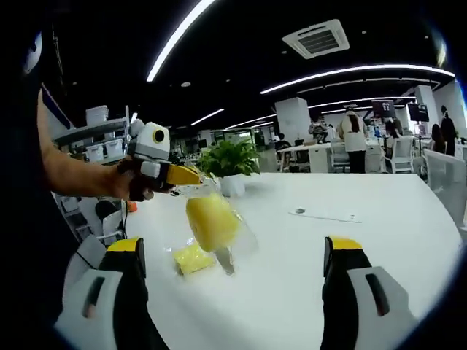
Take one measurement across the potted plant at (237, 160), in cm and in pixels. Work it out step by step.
True size ≈ 26.7 cm
Edges: (219, 177), (253, 146)
Apparent size = √((253 - 219)² + (177 - 146)²) = 46 px
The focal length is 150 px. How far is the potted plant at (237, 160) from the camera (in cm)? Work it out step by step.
Distance = focal length × true size / apparent size = 150 × 26.7 / 46 = 87.1 cm
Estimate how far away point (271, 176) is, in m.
1.202
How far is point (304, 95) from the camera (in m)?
4.713
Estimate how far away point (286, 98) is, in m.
4.917
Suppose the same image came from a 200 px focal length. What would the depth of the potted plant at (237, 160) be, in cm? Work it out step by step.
Distance = focal length × true size / apparent size = 200 × 26.7 / 46 = 116.1 cm
